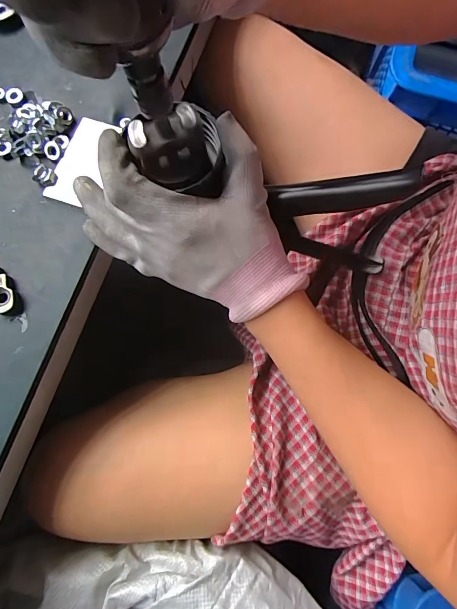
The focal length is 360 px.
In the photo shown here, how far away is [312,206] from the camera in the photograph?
23.5cm

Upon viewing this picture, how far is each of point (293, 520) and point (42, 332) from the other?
252mm

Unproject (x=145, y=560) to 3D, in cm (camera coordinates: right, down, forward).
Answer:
(-7.1, 21.8, 30.9)

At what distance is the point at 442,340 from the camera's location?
208mm

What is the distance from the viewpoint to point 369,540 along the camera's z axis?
0.322 m

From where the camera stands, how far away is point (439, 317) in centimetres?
21.3

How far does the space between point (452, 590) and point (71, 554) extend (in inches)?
11.01

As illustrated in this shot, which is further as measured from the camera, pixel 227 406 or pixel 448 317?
pixel 227 406

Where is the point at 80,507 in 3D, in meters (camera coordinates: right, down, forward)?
(-0.115, 0.158, 0.280)

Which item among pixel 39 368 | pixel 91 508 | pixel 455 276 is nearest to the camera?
pixel 455 276

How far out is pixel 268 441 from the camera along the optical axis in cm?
31.4

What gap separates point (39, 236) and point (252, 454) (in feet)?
0.812

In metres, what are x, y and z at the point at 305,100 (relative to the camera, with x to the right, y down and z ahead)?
(0.079, -0.210, 0.366)

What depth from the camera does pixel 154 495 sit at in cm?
29.1

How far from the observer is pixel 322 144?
0.400 metres

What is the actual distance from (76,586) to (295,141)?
1.519 feet

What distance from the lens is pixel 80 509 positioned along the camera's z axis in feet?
0.920

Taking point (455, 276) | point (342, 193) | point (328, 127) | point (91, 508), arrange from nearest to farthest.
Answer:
point (455, 276)
point (342, 193)
point (91, 508)
point (328, 127)

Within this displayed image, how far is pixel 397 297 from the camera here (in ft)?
1.000

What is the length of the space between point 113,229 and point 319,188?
0.137m

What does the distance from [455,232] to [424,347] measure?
7.2 cm

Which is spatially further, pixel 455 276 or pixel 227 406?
pixel 227 406

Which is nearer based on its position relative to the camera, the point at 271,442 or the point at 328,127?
the point at 271,442
